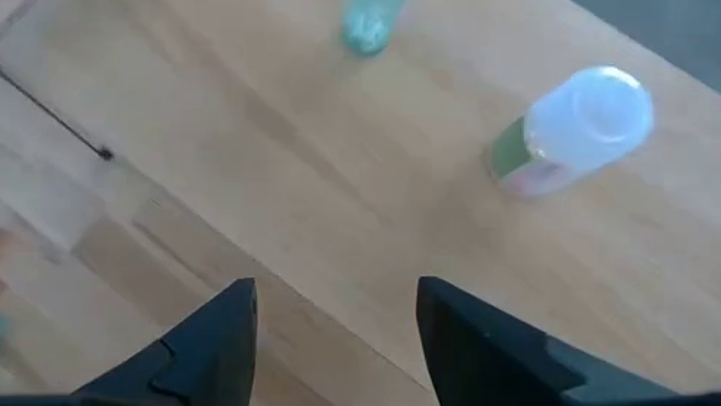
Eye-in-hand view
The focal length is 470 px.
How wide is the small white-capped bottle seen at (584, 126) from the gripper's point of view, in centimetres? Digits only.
3.2
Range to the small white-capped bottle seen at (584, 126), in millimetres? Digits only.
157
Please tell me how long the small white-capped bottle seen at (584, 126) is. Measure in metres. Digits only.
0.064
